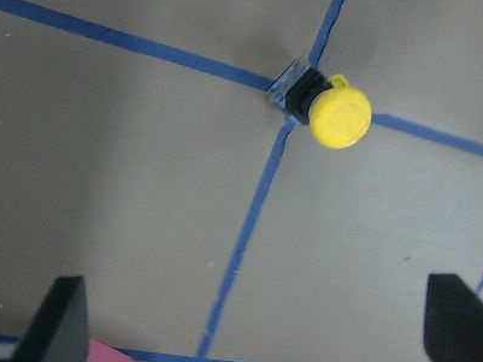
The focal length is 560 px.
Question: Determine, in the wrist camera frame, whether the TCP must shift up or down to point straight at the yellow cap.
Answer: up

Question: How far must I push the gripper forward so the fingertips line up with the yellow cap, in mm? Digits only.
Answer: 174

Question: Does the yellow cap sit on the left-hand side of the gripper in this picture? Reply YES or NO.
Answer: NO

